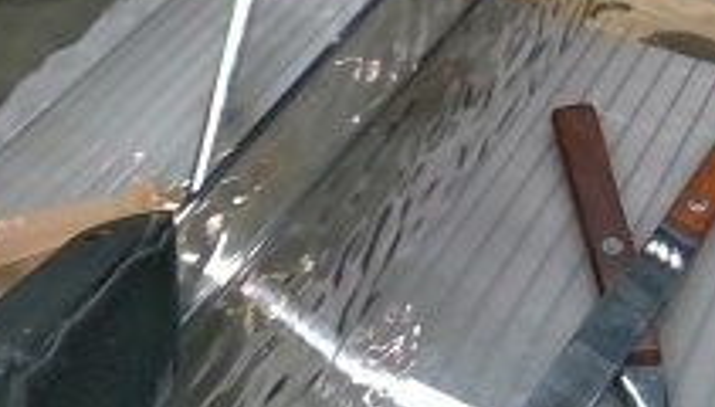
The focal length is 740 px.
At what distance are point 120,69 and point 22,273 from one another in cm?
10.4

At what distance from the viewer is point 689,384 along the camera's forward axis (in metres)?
0.206

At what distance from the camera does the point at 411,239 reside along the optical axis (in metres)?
0.239

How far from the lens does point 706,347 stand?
212 millimetres

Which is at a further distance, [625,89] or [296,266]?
[625,89]

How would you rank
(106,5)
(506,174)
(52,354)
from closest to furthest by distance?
1. (52,354)
2. (506,174)
3. (106,5)

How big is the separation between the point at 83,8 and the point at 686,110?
9.83 inches

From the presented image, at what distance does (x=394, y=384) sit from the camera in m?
0.219

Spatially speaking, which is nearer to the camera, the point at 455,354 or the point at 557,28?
the point at 455,354

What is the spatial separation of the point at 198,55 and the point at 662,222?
0.203m

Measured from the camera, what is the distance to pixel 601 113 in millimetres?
270

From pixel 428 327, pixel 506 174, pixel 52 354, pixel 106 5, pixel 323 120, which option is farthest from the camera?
pixel 106 5

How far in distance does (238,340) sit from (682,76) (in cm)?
19.9

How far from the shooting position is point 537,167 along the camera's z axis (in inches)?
10.17

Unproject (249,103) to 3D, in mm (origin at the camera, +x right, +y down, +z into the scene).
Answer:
(-43, -40, 300)

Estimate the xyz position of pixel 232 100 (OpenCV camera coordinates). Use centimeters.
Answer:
(-5.0, -4.2, 30.2)

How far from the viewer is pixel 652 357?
0.679ft

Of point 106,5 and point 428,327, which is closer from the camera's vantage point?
point 428,327

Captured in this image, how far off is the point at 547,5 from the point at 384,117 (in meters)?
0.101

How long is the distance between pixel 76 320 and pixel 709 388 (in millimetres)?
190

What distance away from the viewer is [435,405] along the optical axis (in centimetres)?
21.4

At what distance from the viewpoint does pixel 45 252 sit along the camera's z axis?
0.861 ft

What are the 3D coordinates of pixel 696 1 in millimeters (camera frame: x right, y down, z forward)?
(132, -79, 278)
